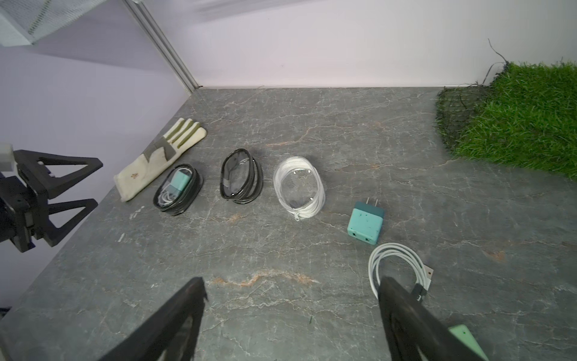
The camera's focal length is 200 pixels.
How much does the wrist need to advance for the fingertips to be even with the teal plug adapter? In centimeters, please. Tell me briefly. That'd be 16.4 cm.
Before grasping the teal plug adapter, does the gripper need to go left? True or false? false
